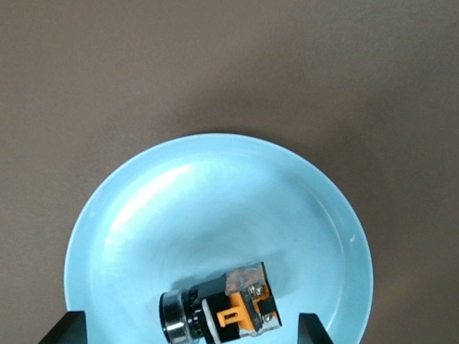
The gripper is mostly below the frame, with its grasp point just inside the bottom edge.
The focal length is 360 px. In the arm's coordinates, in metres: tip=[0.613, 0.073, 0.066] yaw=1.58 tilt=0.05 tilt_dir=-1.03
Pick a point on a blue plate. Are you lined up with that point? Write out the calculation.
Blue plate: pixel (203, 206)
Going straight down, the gripper lands at: (199, 299)
Error right in the image ≈ 0.001 m
Error up in the image ≈ 0.050 m
Image right, in the arm's axes = (cos(yaw), sin(yaw)) = (cos(1.58), sin(1.58)) = (-0.009, 1.000)
Image up, in the arm's axes = (-sin(yaw), cos(yaw)) = (-1.000, -0.009)
Move = error right × image right + error up × image up = 0.001 × (-0.009, 1.000) + 0.050 × (-1.000, -0.009) = (-0.050, 0.001) m
New position = tip + move = (0.613, 0.073) + (-0.050, 0.001) = (0.563, 0.074) m
Distance to move = √((-0.050)² + 0.001²) = 0.050 m
Lined up (within 0.02 m)? 0.050 ≥ 0.02, so no
